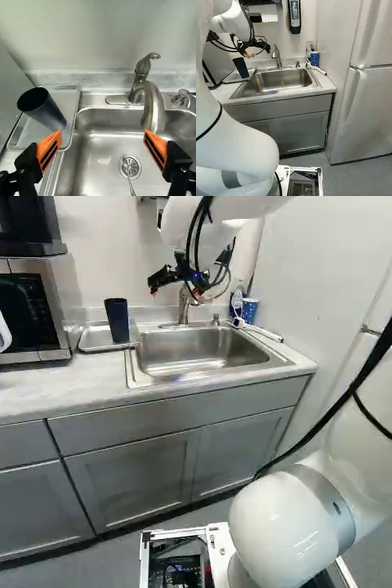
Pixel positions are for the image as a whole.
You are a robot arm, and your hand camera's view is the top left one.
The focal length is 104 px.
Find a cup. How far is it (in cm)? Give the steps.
Position in the image: (45, 112)
Edges: (36, 120), (51, 97)
Size in pixels = sqrt((51 - 36)^2 + (120 - 97)^2) = 27 px
True size: about 8.4 cm
Depth = focal length * true size / size in pixels = 104 * 8.4 / 27 = 32.4 cm
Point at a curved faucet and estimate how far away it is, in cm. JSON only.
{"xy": [154, 108], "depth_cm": 22.0}
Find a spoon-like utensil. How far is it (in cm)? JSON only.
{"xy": [131, 187], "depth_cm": 47.1}
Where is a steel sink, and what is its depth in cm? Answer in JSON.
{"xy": [102, 187], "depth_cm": 47.2}
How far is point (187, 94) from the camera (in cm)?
40.8
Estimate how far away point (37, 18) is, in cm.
33.4
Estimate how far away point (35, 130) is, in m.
0.42
